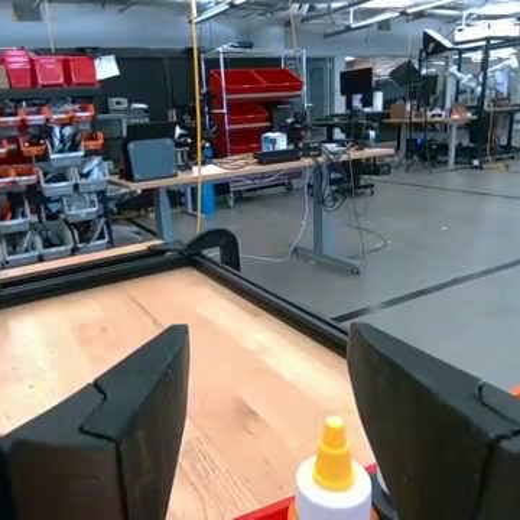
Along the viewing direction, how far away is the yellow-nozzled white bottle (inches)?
6.4
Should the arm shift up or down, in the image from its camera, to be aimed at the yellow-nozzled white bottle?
down
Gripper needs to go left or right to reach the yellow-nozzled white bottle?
right
